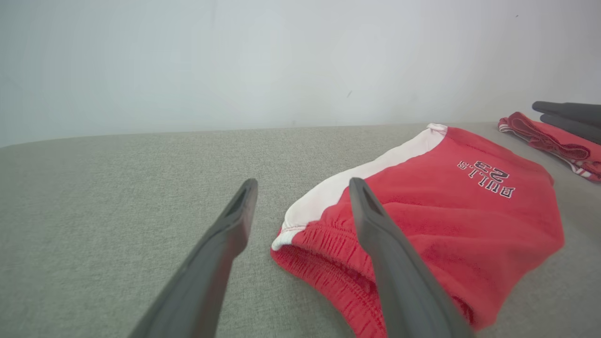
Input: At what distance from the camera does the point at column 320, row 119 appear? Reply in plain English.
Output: Depth: 54.1 centimetres.
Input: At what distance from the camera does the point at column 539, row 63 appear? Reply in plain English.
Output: Depth: 59.1 centimetres.
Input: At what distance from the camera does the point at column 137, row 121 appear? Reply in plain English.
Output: Depth: 43.2 centimetres.
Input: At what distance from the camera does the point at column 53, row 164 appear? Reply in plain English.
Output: Depth: 23.1 centimetres.
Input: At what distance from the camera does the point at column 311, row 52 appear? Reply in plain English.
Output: Depth: 44.5 centimetres.
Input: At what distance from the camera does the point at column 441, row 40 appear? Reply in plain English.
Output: Depth: 49.3 centimetres.
